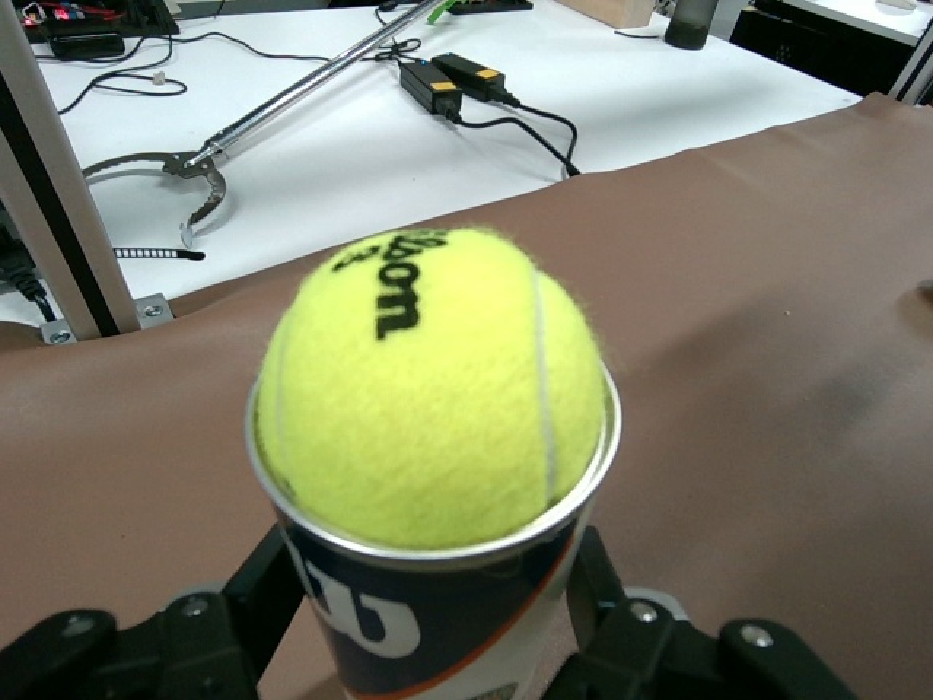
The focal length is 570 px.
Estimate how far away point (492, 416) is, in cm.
9.0
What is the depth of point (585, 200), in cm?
59.3
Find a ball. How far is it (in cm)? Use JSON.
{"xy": [429, 411], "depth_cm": 8.8}
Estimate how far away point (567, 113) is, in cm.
77.4
